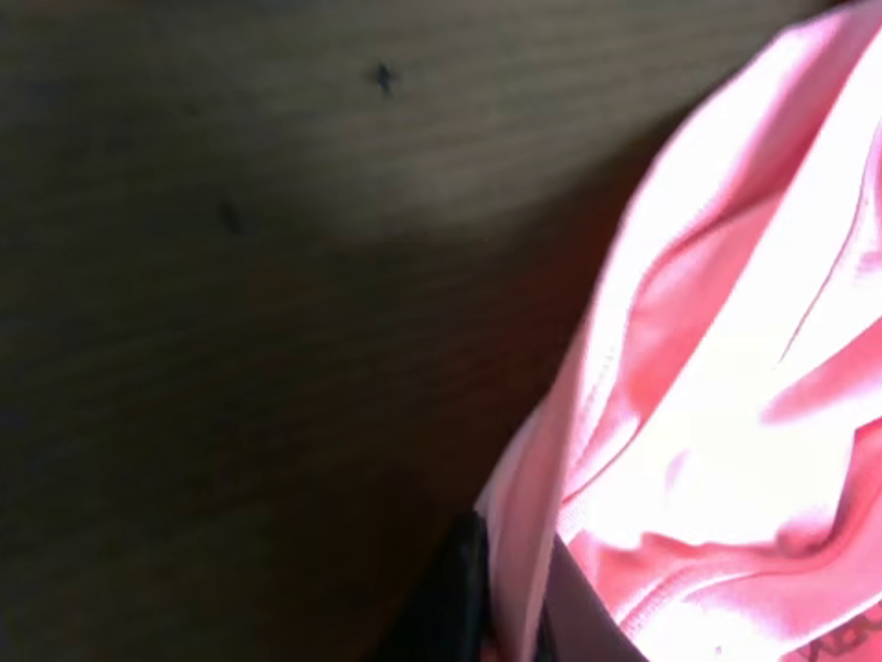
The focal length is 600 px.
From the viewpoint of this photo, the pink cloth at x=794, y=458 is 13.9 cm away.
